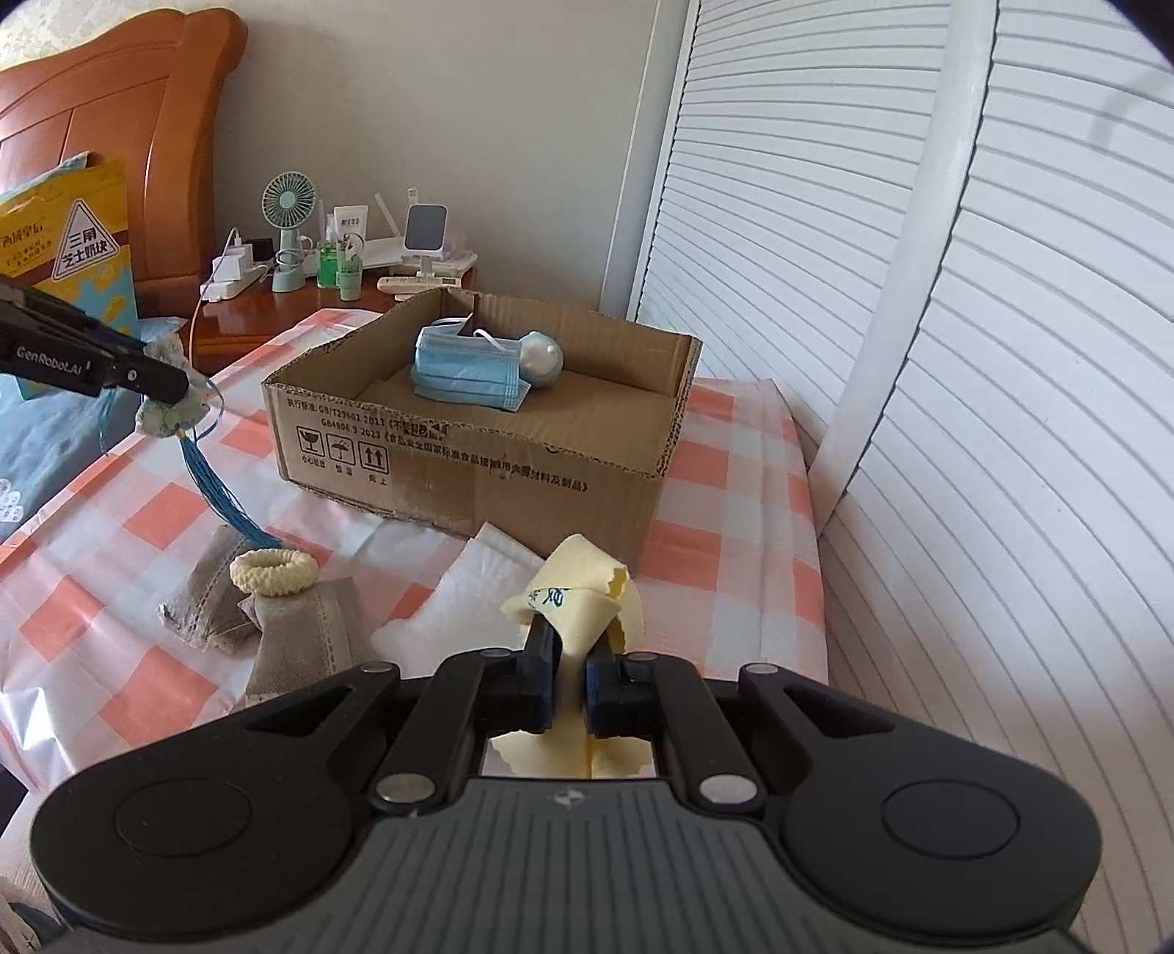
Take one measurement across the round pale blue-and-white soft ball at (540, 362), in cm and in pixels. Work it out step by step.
Actual size ≈ 4.6 cm
Edge pixels: (540, 332), (541, 386)
Size in the image = sqrt((541 - 540)^2 + (386 - 332)^2) = 54 px
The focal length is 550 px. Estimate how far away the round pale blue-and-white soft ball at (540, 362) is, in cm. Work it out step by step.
Distance = focal length * actual size / size in the image = 550 * 4.6 / 54 = 46.9 cm
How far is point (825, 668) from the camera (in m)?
0.288
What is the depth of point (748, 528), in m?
0.372
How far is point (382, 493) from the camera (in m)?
0.326
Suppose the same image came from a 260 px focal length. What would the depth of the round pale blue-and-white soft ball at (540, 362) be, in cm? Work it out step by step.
Distance = focal length * actual size / size in the image = 260 * 4.6 / 54 = 22.1 cm
